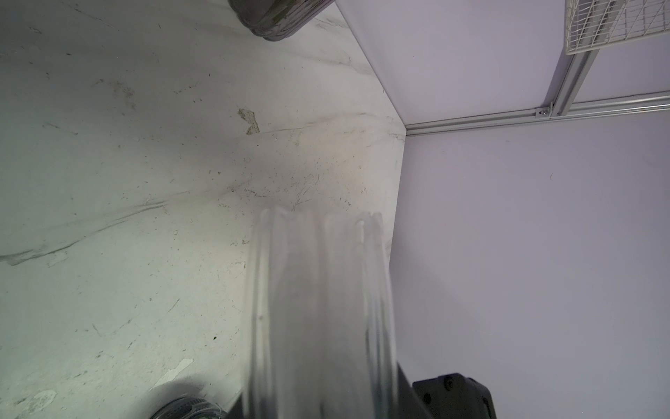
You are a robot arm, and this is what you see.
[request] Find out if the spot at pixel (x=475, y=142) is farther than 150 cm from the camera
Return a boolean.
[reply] false
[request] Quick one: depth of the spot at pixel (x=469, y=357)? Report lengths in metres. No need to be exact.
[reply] ~0.65 m
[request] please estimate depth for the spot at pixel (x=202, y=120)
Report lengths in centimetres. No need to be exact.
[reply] ~24 cm
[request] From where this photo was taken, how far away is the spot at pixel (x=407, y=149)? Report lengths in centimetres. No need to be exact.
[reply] ~85 cm
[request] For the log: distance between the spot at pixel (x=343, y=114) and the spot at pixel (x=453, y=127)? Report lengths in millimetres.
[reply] ~474 mm
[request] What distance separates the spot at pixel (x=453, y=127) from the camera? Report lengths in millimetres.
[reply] ~758 mm
